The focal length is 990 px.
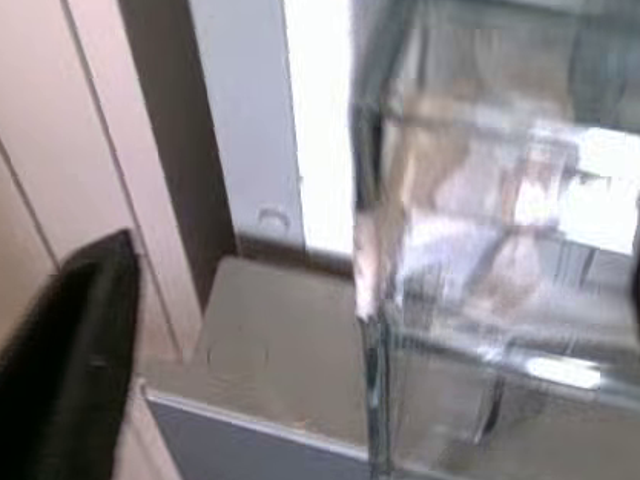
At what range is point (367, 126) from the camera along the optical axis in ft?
0.947

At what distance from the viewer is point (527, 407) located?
31.3 cm

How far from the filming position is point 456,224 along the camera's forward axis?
310 millimetres

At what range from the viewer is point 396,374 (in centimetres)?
32.0

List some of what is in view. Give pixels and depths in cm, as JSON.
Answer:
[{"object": "drawer", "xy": [519, 378], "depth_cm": 31.8}]

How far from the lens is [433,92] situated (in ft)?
0.937

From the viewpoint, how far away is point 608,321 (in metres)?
0.316

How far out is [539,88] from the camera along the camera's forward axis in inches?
11.00
